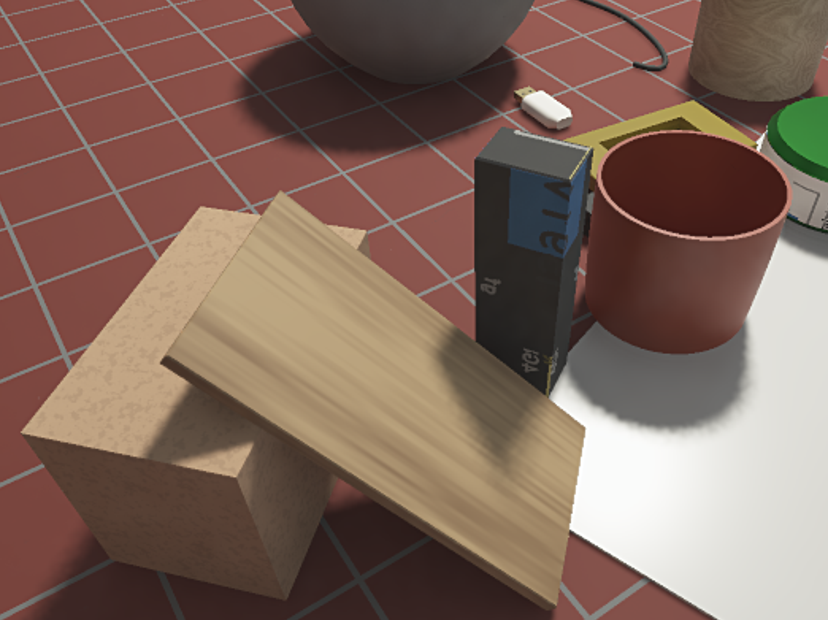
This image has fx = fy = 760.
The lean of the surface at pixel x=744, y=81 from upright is 0 deg.
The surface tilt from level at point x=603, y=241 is 89 deg.
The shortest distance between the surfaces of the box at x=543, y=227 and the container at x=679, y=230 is 0.026 metres.
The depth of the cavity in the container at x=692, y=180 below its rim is 0.060 metres.
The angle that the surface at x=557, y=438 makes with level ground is 41 deg.
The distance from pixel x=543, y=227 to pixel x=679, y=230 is 0.141 metres.
